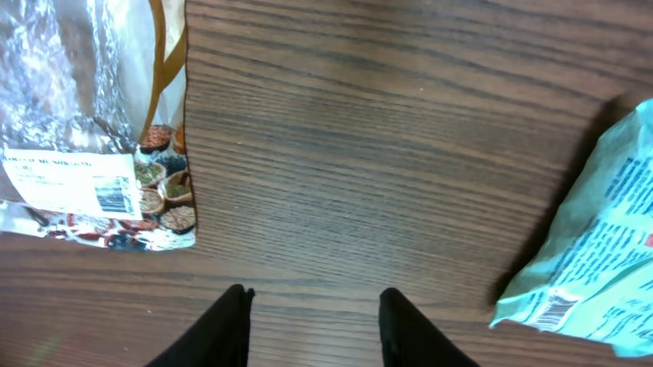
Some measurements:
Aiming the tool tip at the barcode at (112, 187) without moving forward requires 10 cm to the left and 1 cm up.
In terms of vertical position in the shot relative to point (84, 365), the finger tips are further up.
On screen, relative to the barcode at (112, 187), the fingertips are lower.
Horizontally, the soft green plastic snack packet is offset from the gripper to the right.
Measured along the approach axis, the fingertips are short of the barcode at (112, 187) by 7 cm.
